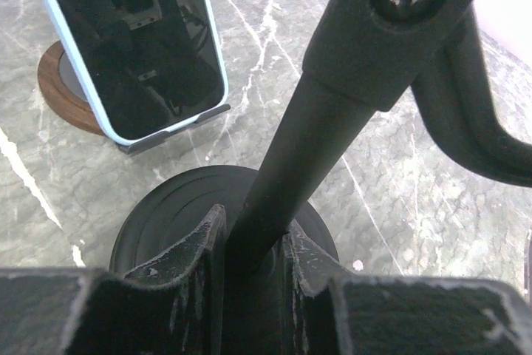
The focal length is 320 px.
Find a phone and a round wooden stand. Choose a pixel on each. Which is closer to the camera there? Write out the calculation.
Phone: at (140, 44), depth ~ 15.3 cm
Round wooden stand: at (60, 88), depth ~ 17.8 cm
Comparison: 15.3 < 17.8
Answer: phone
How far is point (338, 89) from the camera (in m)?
0.063
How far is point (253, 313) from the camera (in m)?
0.137
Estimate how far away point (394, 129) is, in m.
0.271
